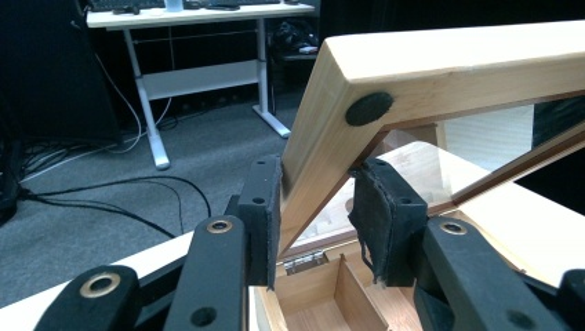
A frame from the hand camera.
camera range to point <298, 288>	0.3m
point <68, 197> distance to camera	1.5m
camera depth of point <199, 39>	1.9m
point <280, 79> camera depth	2.7m
